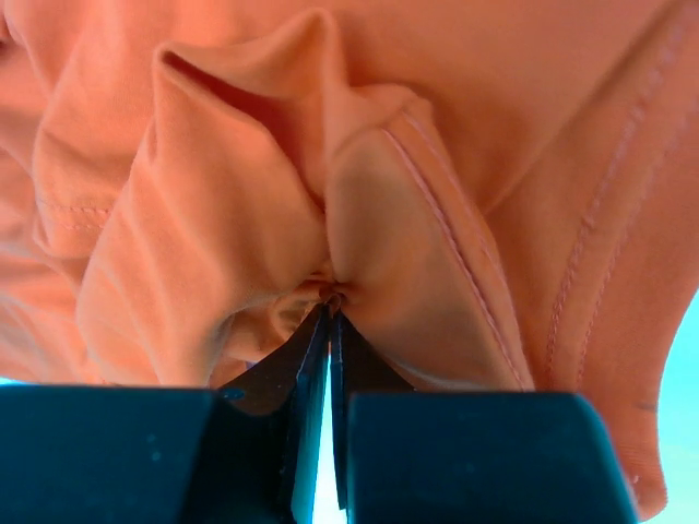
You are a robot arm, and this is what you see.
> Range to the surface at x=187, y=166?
4.8 in
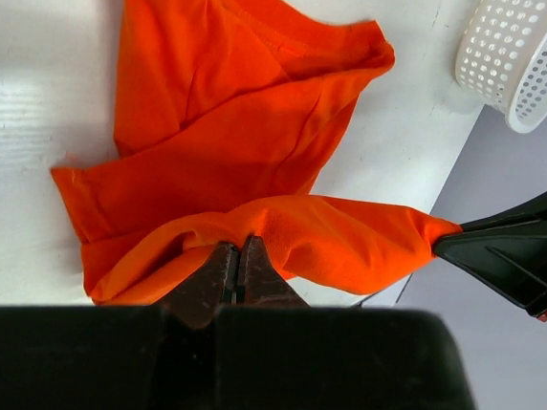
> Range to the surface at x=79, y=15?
6.8 in
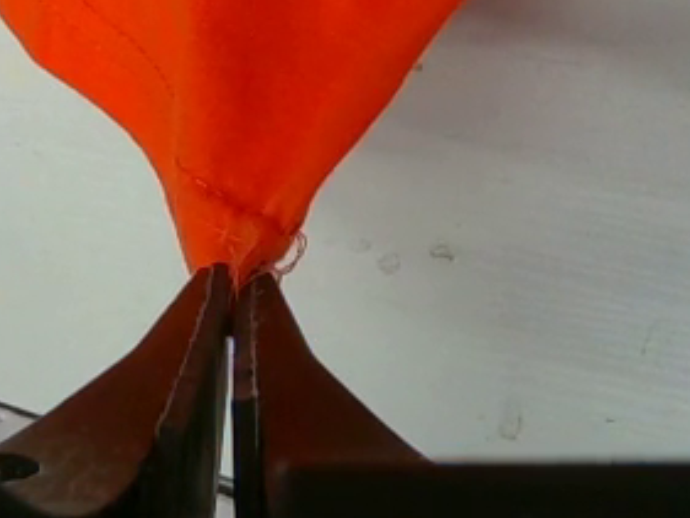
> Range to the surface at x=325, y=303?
10.2 in
